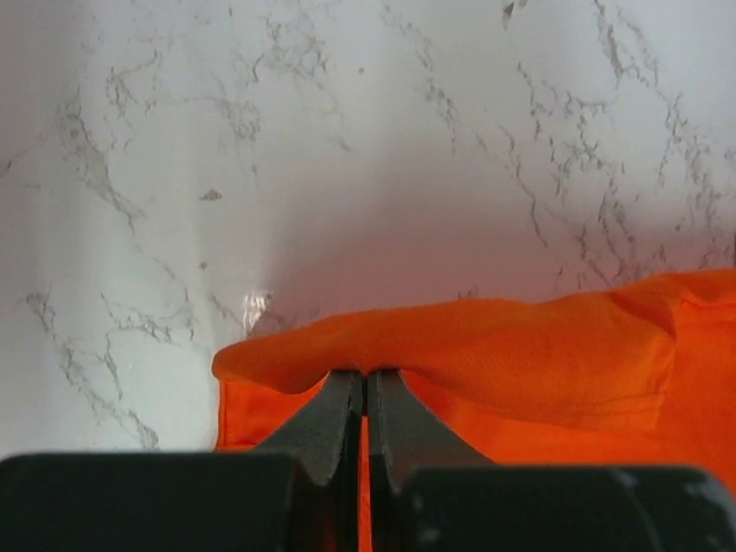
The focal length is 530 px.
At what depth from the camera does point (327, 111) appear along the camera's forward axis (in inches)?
11.19

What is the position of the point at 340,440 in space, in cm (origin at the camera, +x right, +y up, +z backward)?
(-0.4, -2.6, -8.3)

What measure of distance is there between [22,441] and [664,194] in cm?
38.9

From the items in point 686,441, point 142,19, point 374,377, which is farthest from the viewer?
point 686,441

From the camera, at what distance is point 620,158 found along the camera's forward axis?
292 millimetres

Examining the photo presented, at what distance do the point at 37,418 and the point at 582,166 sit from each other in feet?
1.10

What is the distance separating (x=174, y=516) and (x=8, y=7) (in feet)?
1.09

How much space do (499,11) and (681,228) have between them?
0.512 feet

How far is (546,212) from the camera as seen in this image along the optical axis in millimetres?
293

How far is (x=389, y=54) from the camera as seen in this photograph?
11.10 inches

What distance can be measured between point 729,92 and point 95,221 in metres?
0.35

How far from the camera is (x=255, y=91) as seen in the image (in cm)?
28.2

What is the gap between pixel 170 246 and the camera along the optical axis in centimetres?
28.9

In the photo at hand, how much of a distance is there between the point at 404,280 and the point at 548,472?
262mm

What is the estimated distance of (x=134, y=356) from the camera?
0.29m

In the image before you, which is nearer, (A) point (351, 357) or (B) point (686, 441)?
(A) point (351, 357)

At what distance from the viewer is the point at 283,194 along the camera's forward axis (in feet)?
0.94

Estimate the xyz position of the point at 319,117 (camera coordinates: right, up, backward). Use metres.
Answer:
(-0.026, 0.084, -0.284)

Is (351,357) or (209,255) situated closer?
(351,357)

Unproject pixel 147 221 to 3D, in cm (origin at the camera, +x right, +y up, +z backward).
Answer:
(-11.9, 2.9, -28.7)

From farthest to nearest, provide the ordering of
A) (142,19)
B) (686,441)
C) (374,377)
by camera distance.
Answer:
(686,441) > (142,19) > (374,377)

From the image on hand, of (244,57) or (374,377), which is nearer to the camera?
(374,377)

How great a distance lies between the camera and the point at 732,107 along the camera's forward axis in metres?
0.29
